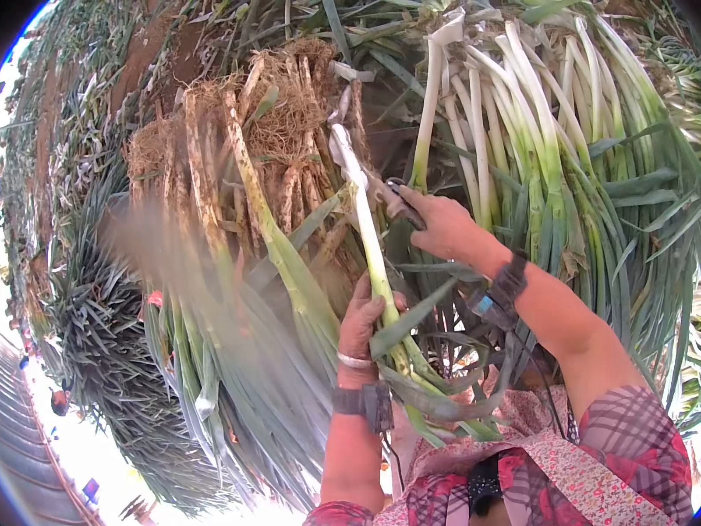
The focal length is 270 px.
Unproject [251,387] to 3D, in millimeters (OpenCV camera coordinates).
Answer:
(-163, 201, 385)

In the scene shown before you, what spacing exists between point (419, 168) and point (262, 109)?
0.318 m

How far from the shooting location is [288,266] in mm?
382

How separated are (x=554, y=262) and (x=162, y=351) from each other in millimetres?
832

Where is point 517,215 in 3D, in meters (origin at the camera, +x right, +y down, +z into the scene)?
(0.296, -0.087, 0.409)

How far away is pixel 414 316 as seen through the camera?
32.3cm

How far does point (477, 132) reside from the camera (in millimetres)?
431

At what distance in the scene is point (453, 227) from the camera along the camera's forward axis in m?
0.315

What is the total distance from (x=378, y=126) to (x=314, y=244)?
0.539m

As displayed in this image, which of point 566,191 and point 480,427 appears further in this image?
point 566,191

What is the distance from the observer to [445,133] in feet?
1.593

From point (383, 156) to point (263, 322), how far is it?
2.107 feet

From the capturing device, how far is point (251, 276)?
0.395 m

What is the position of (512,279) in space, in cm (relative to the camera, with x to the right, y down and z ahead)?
(18.6, 1.8, 27.2)

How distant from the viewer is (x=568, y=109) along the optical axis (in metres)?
0.323

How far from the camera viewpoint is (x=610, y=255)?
0.298m

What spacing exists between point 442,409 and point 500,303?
149 mm

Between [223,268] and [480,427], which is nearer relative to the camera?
[480,427]

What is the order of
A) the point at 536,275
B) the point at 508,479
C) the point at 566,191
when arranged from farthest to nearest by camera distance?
1. the point at 566,191
2. the point at 536,275
3. the point at 508,479

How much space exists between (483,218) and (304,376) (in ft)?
1.436

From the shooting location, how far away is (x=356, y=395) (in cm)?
32.6

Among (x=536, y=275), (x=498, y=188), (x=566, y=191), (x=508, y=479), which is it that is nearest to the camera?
(x=508, y=479)

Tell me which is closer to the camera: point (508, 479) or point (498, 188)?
point (508, 479)
